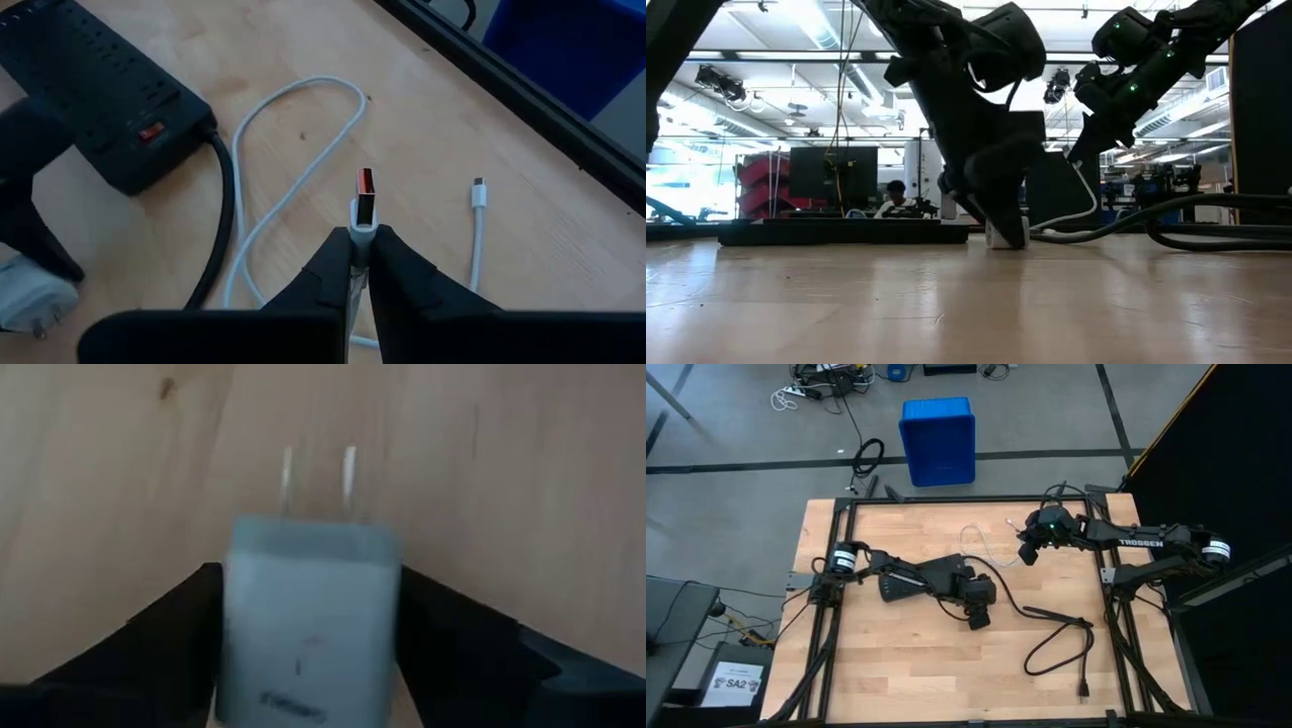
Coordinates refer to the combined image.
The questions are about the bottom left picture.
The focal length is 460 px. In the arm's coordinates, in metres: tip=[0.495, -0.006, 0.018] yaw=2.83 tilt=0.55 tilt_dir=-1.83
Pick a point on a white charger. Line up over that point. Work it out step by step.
White charger: pixel (308, 627)
Going straight down, the gripper lands at: (301, 584)
Error right in the picture ~ 0.000 m
Error up in the picture ~ -0.009 m
Picture right, in the arm's axes = (cos(yaw), sin(yaw)) = (cos(2.83), sin(2.83)) = (-0.952, 0.307)
Picture up, in the arm's axes = (-sin(yaw), cos(yaw)) = (-0.307, -0.952)
Move = error right * picture right + error up * picture up = 0.000 * (-0.952, 0.307) + (-0.009) * (-0.307, -0.952) = (0.003, 0.009) m
Goal = tip + move = (0.495, -0.006) + (0.003, 0.009) = (0.498, 0.003) m
Length of the move = sqrt(0.003**2 + 0.009**2) = 0.009 m
Lined up before the move (within 0.02 m)? 0.009 < 0.02, so yes
